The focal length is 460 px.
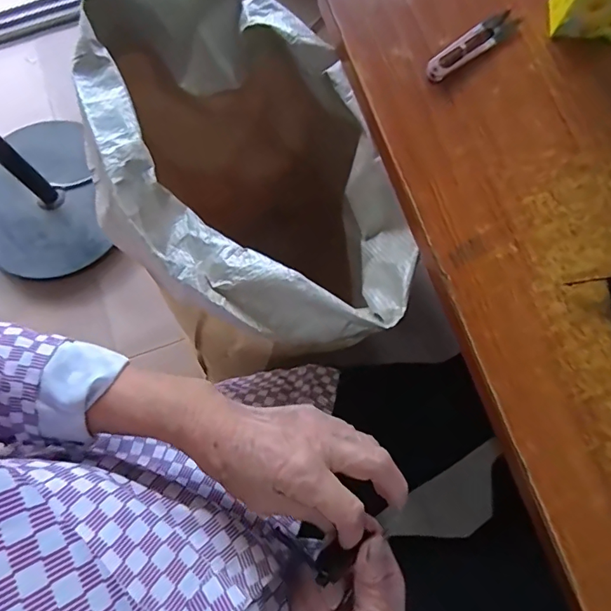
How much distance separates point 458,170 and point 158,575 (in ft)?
1.22

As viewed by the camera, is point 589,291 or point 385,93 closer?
point 589,291

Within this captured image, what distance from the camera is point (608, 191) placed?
0.39m

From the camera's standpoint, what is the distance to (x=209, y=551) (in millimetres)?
308

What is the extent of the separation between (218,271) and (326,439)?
0.636ft

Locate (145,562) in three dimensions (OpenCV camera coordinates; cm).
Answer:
(-8.9, 14.3, 26.1)

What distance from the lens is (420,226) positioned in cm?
39.5

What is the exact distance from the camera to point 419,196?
401 millimetres

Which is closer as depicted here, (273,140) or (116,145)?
(116,145)

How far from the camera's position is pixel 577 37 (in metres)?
0.41

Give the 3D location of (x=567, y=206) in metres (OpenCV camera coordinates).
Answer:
(0.223, -0.085, 0.392)

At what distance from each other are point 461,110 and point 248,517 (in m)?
0.39

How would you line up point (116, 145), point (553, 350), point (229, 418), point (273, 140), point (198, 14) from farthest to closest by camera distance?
point (273, 140), point (198, 14), point (116, 145), point (553, 350), point (229, 418)

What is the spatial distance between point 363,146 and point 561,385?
0.28 meters

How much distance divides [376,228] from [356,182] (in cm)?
5.3

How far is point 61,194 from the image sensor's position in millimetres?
994

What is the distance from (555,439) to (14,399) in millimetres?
392

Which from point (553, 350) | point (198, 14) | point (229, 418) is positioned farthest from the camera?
point (198, 14)

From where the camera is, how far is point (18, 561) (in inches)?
7.49

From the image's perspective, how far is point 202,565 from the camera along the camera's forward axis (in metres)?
0.27

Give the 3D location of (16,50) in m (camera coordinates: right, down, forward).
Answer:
(-0.687, -0.608, 1.111)

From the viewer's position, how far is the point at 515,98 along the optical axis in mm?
413
